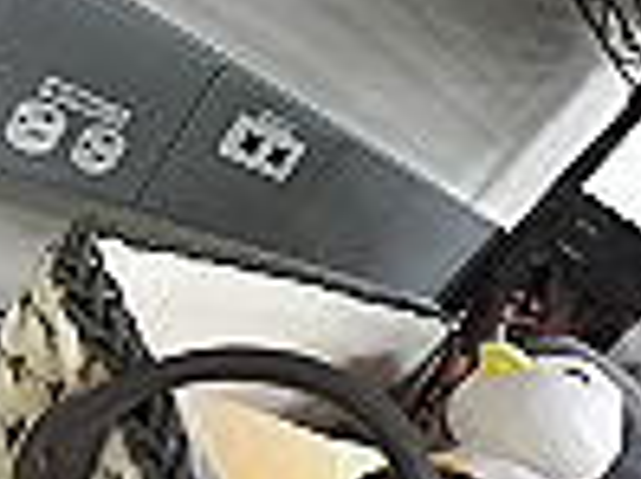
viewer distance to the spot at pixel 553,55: 60.9 cm
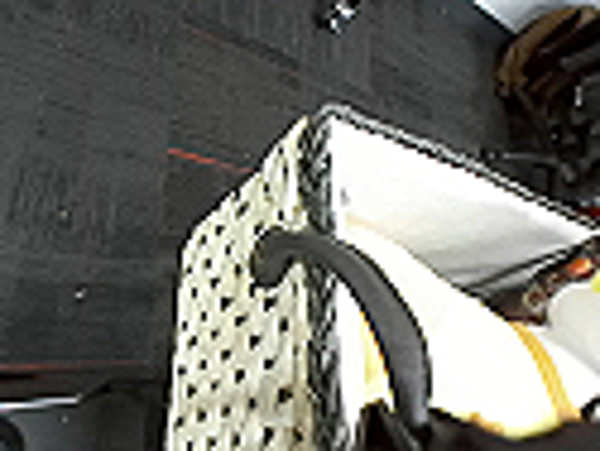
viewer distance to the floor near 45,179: 75.3 cm
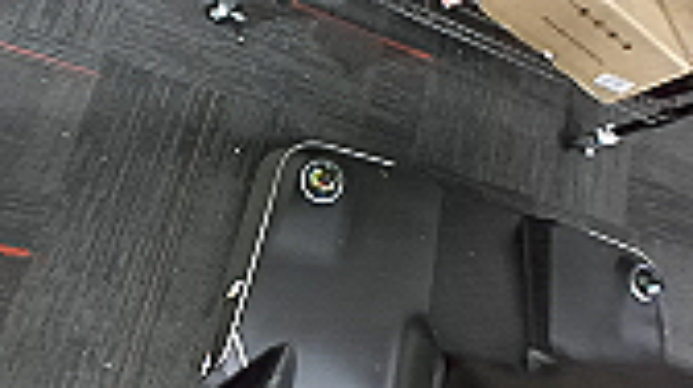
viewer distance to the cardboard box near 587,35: 59.4 cm
